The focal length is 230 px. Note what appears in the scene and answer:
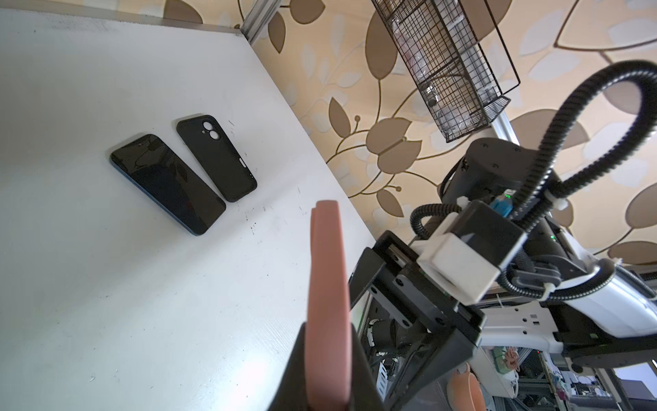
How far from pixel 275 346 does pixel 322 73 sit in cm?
62.8

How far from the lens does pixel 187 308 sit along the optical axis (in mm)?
302

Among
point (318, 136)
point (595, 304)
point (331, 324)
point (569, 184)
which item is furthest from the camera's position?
point (318, 136)

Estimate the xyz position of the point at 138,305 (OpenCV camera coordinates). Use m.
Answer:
(-0.222, 0.109, 0.268)

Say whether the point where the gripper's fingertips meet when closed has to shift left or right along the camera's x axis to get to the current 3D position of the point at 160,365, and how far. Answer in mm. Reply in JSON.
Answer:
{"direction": "left", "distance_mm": 192}

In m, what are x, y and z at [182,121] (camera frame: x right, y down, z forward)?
(-0.244, -0.132, 0.384)

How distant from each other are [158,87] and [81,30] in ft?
0.338

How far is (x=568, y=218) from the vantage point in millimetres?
557

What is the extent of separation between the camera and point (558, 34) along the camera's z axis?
1.427ft

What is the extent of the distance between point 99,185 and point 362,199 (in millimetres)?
627

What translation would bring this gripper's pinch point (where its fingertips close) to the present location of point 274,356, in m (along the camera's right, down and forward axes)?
(-0.084, 0.173, 0.269)

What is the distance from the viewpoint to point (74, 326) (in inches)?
8.95

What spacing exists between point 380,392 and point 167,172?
49.4 cm

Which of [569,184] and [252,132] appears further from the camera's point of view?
[252,132]

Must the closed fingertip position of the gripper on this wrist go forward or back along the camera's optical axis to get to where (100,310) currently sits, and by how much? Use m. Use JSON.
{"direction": "forward", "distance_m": 0.150}

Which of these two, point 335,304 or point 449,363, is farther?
point 449,363

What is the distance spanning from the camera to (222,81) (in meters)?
0.493

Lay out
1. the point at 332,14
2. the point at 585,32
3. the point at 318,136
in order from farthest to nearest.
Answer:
1. the point at 318,136
2. the point at 332,14
3. the point at 585,32

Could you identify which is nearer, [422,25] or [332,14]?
[422,25]

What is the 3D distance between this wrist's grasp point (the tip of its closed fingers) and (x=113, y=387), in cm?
28.2

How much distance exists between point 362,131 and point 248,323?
21.14 inches

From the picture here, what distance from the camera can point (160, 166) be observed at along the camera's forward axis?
33.3cm

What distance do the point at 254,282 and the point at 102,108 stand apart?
31.5cm

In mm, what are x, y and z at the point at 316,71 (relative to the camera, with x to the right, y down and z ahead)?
(-33, -355, 646)

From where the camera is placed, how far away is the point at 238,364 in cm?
32.2

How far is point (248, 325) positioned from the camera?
1.153 feet

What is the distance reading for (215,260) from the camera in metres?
0.350
